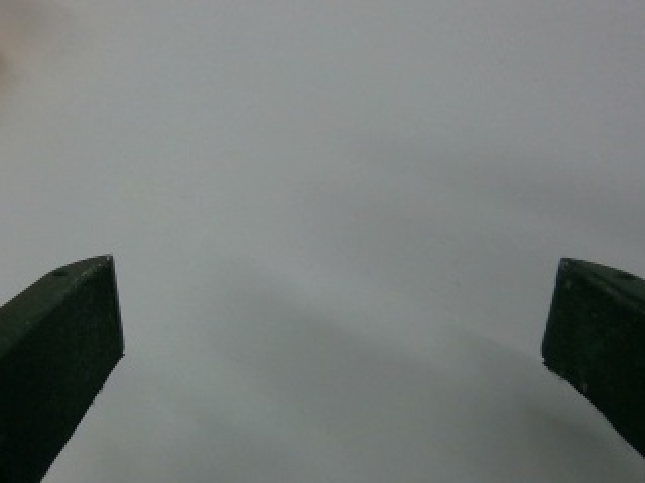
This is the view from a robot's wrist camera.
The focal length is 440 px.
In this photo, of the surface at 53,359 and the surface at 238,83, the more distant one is the surface at 238,83.
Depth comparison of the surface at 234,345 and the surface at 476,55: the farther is the surface at 476,55.
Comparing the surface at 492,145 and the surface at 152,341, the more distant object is the surface at 492,145.
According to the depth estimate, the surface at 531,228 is 5.6 inches from the camera.
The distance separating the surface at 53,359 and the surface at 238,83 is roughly 6.1 inches.
